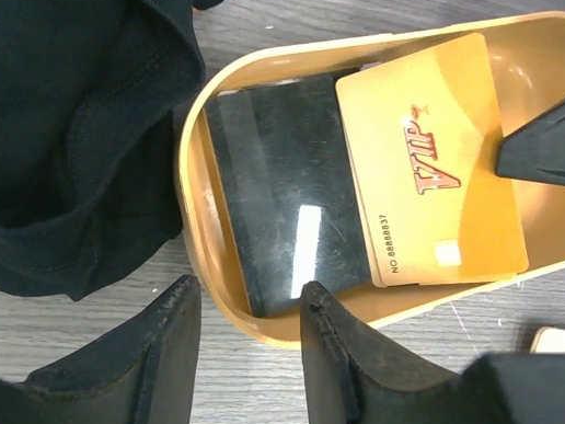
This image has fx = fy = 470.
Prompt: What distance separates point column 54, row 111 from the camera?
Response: 0.133 m

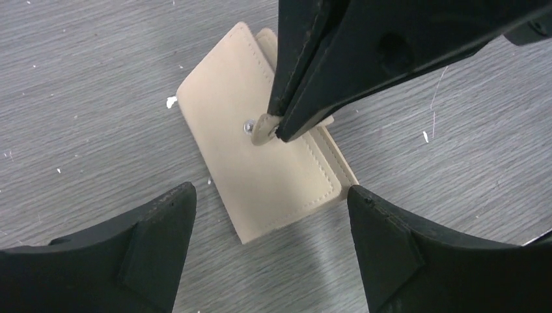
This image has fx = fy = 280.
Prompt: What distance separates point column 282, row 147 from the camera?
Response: 0.141 m

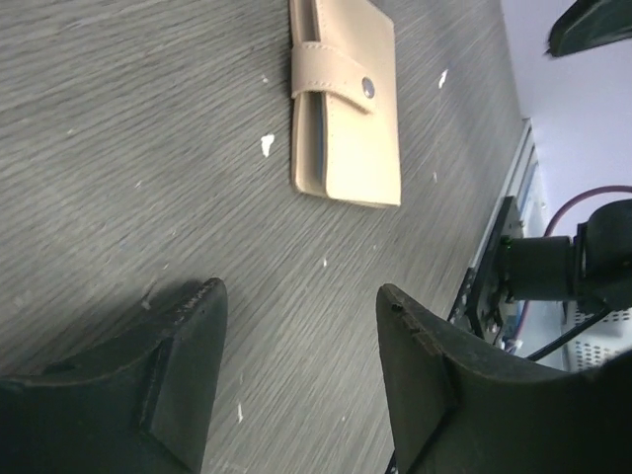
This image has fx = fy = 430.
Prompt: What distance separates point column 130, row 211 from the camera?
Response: 0.127 m

